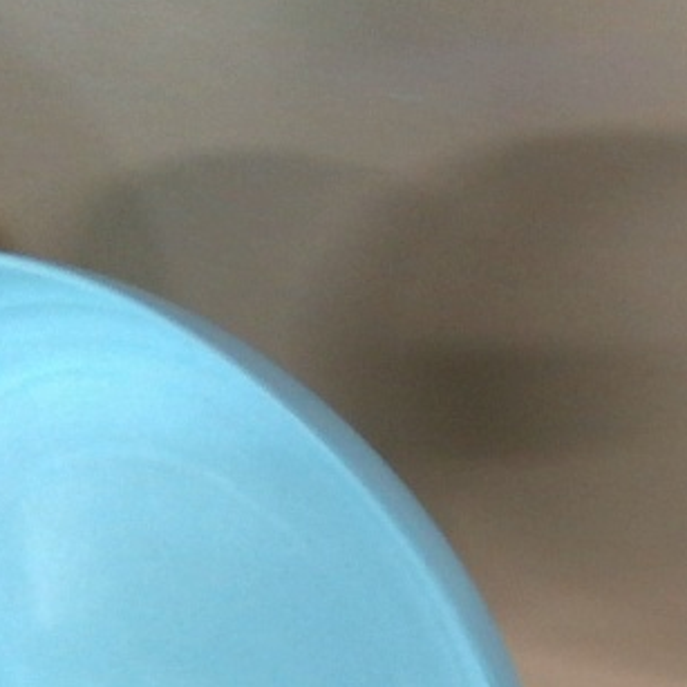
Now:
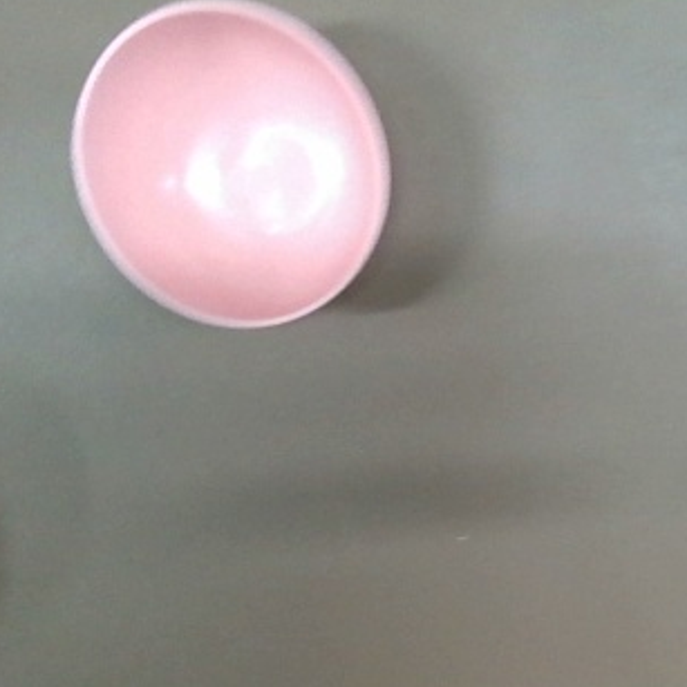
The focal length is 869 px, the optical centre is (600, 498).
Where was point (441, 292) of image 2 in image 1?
out of view
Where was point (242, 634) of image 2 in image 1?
[494, 514]
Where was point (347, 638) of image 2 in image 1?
[657, 539]
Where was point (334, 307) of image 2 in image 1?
out of view
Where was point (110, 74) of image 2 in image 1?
out of view
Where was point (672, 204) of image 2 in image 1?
out of view
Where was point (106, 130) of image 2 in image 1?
out of view
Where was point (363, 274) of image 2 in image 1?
out of view
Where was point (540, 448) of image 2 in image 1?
out of view
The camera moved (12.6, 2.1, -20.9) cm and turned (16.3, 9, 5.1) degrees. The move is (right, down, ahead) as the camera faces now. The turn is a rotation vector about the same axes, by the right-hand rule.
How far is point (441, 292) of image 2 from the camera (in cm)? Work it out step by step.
Same point in image 1: out of view, so can't triangulate
Depth ~ 45.3 cm
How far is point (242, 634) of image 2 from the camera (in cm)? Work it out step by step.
Same point in image 1: (494, 514)
Lens distortion: small
Corrected for the turn = (494, 514) rotated by (-16.3, -9, -5.1) degrees = (355, 792)
Shift in y = 792 - 634 = 158 px
Pixels from centre = 792 - 498 = 294 px
Depth = (focal length * move down - pixels from centre * move ahead) / shift = (869 * 2.1 - 294 * (-20.9)) / 158 = (1824.9 - (-6144.6)) / 158 = 7969.5 / 158 = 50.4 cm
